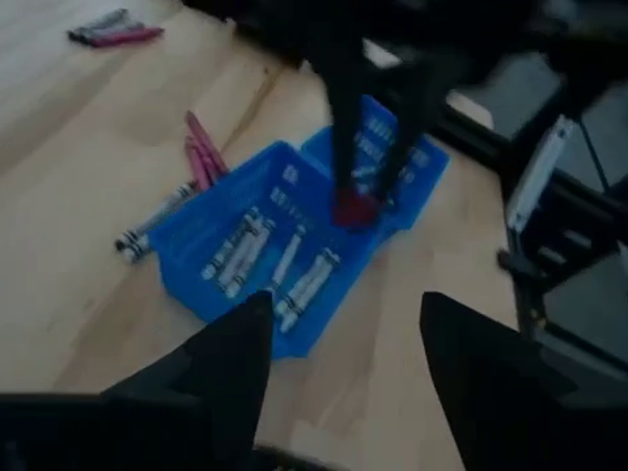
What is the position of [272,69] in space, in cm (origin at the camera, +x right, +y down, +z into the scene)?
(-5.1, -20.4, 52.2)

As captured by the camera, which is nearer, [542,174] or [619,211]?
[542,174]

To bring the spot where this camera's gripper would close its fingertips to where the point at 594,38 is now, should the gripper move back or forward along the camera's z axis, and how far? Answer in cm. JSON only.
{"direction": "forward", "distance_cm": 4.0}

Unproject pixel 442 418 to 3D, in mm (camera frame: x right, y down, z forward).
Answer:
(96, 136, 314)

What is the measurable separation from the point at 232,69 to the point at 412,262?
0.297 m

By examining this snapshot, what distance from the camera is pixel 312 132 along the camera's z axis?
473mm

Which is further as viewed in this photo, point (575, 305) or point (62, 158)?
point (575, 305)

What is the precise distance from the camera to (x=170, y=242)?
26.6 centimetres

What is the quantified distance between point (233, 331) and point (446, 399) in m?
0.048

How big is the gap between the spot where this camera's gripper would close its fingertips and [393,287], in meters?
0.276

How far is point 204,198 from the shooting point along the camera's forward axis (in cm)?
28.2

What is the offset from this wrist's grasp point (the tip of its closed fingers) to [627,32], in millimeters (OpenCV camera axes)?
(95, -88, 32)

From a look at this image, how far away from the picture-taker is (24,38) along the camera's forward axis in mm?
381

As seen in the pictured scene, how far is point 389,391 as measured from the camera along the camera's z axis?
0.310 meters

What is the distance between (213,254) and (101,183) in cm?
10.3

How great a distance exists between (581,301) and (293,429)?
88.27 inches

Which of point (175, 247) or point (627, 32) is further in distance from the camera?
point (175, 247)

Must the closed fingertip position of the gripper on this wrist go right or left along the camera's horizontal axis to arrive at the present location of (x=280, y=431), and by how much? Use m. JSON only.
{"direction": "left", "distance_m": 0.030}

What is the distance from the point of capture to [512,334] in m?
0.081

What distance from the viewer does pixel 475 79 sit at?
15.7 centimetres

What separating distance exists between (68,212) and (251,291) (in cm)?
13.9

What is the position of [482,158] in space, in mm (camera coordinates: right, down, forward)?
(235, -107, 594)

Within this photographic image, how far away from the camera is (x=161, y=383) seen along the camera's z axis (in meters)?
0.060

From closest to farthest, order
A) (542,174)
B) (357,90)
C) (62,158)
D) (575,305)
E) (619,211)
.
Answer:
1. (357,90)
2. (62,158)
3. (542,174)
4. (619,211)
5. (575,305)

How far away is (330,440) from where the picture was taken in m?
0.271

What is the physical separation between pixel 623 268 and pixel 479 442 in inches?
116.95

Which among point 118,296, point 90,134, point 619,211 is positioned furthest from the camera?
point 619,211
